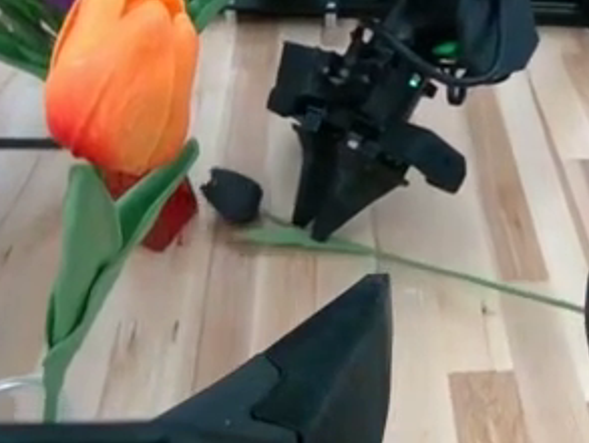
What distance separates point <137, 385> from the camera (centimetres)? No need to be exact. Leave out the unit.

44

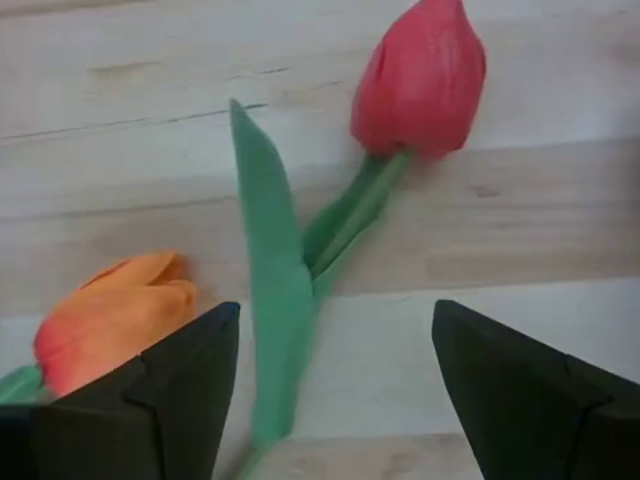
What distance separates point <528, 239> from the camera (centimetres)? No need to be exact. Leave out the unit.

14

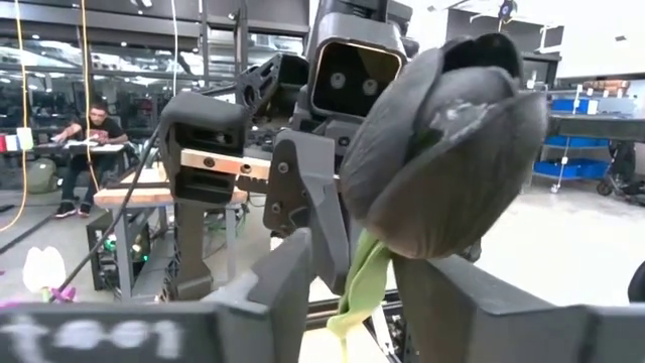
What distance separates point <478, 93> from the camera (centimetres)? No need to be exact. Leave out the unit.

6

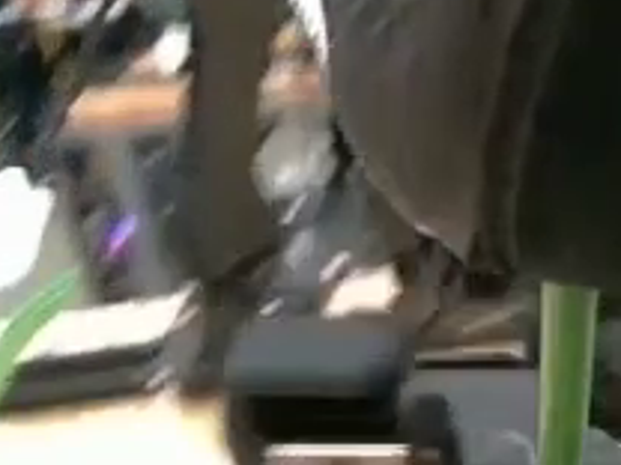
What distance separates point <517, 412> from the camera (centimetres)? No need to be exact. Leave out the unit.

19

